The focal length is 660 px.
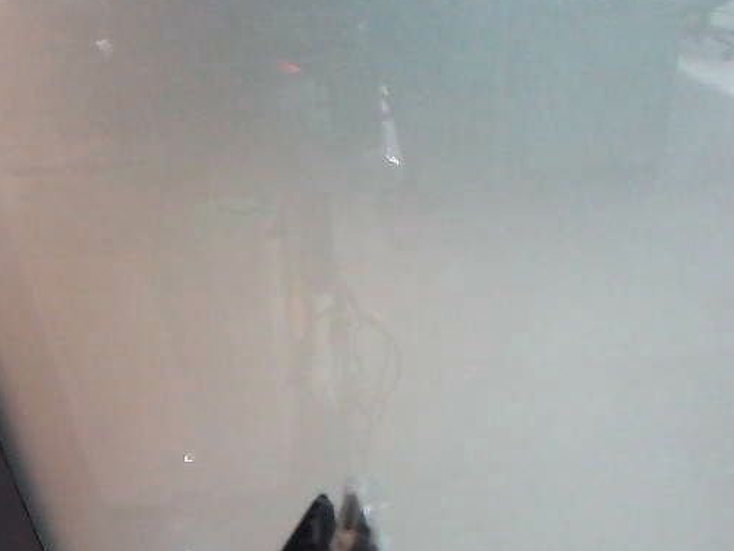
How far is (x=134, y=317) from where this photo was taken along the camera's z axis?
27.9 centimetres

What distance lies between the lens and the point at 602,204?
0.256 metres

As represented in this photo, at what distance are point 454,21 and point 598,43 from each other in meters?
0.052

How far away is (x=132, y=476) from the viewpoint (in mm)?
317

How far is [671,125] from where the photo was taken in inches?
9.52

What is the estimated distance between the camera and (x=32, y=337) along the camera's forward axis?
0.285 m

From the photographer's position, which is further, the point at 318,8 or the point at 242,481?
the point at 242,481

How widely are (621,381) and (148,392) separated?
0.208m

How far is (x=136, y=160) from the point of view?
249 millimetres

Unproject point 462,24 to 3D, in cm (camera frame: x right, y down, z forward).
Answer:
(3.3, -8.7, 22.6)

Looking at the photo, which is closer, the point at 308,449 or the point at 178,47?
the point at 178,47

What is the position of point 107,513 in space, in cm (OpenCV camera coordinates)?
(-12.2, 11.2, 32.8)

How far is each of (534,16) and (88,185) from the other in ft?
0.568

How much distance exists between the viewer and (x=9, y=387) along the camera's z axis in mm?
296

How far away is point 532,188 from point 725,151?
0.074 metres

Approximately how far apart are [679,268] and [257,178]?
0.174 m

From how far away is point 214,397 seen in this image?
297mm

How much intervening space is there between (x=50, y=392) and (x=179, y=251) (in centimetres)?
9.1

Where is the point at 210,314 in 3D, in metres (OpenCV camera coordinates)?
(-0.064, 0.016, 0.278)

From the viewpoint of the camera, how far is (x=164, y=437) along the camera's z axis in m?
0.307
